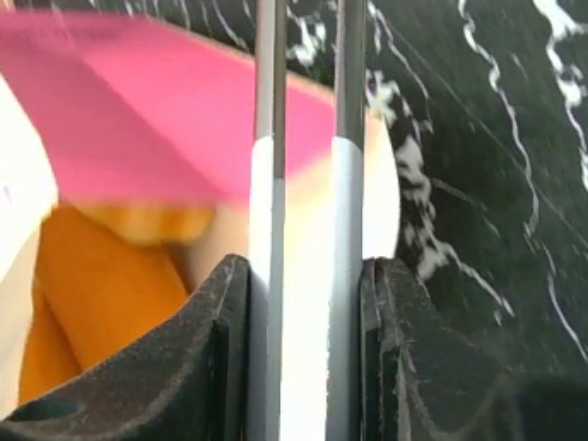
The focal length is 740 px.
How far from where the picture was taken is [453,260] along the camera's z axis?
357 millimetres

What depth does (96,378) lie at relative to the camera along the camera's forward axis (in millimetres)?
89

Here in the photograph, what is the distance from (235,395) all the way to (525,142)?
24.6 cm

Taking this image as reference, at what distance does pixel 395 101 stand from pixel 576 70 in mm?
91

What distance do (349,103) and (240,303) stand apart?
46 millimetres

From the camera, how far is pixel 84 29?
0.390m

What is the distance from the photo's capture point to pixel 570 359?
1.077ft

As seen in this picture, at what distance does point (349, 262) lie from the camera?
5.13 inches

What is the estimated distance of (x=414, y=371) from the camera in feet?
0.281

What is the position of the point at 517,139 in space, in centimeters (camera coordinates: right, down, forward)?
(10.0, -3.6, 32.3)

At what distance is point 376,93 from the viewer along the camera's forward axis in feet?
1.200

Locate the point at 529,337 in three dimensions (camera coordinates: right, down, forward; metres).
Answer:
(0.109, 0.054, 0.339)

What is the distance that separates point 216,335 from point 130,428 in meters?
0.039

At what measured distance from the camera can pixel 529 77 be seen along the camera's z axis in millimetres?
313

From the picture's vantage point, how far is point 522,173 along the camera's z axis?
325 mm

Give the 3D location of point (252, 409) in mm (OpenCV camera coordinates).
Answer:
(-7, 30, 122)
